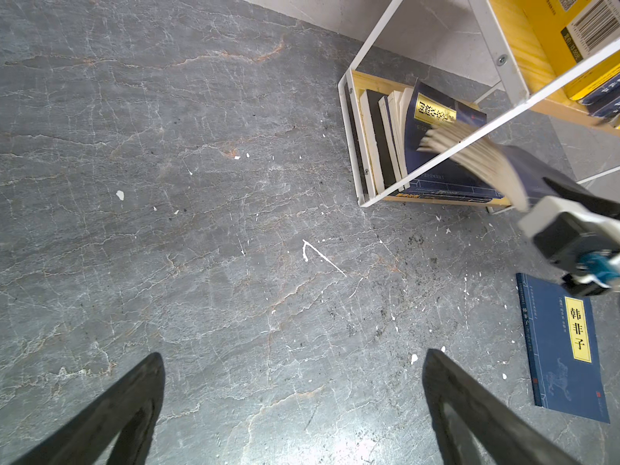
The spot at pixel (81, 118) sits 253 mm from the camera.
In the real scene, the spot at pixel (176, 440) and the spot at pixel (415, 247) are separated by 349 mm, point to point.
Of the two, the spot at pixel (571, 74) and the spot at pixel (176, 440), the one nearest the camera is the spot at pixel (571, 74).
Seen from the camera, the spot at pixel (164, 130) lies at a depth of 285 mm.
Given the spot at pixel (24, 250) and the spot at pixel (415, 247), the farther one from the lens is the spot at pixel (415, 247).
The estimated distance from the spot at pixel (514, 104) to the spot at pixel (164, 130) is 333 mm.
